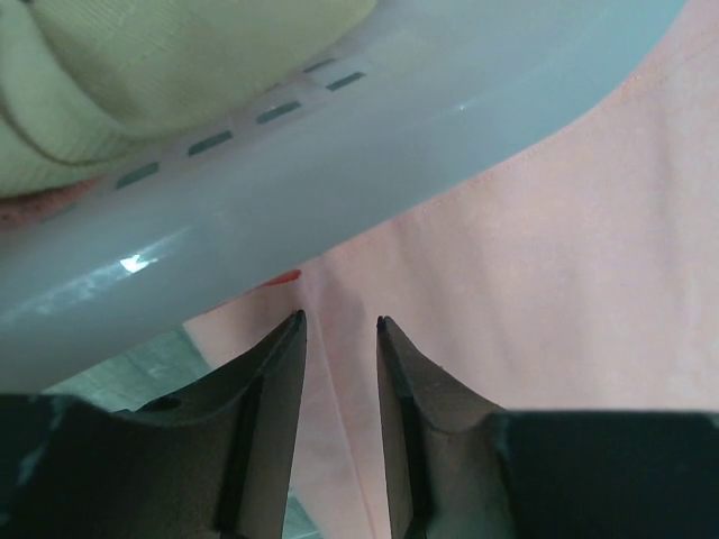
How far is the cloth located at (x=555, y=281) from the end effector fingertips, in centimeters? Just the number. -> 11.0
